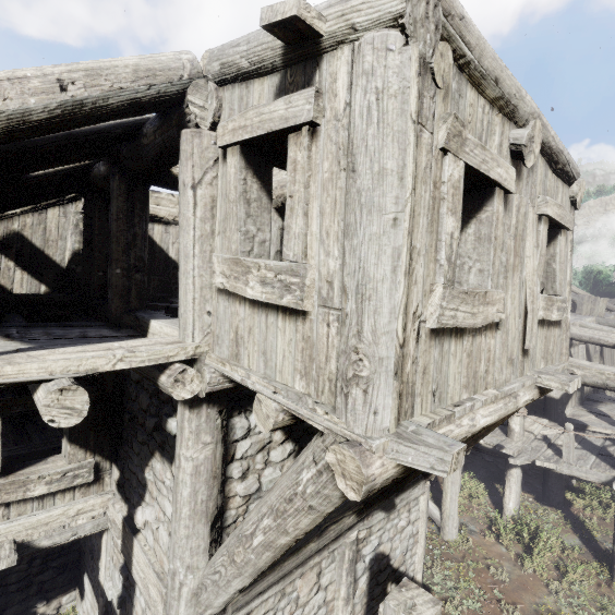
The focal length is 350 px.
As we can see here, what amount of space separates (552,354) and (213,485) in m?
4.76

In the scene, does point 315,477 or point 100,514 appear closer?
point 315,477

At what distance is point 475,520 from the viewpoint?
31.7 ft

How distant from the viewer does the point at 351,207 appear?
2170 mm

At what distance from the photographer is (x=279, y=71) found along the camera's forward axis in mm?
2849

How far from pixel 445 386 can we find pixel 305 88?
7.94 feet

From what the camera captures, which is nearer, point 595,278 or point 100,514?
point 100,514

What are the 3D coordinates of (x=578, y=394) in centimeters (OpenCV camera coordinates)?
(964, 309, 1204)

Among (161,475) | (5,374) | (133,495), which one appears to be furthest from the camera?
(133,495)

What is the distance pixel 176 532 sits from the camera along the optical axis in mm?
3682

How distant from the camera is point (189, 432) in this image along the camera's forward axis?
3.61m

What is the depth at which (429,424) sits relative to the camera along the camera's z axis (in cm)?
234

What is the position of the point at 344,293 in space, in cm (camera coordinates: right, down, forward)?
(24, -9, 231)

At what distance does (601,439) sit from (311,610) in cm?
945

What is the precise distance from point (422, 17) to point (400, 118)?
1.99 feet

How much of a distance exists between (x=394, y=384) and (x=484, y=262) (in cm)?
173

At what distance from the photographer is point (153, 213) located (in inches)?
388

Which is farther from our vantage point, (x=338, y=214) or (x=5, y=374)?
(x=5, y=374)

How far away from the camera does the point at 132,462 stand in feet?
16.3

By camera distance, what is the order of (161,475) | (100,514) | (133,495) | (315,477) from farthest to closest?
(100,514), (133,495), (161,475), (315,477)

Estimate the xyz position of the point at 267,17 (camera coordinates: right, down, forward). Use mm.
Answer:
(-264, -1946, 2410)

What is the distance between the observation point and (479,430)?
298cm

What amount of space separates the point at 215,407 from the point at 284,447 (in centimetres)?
134
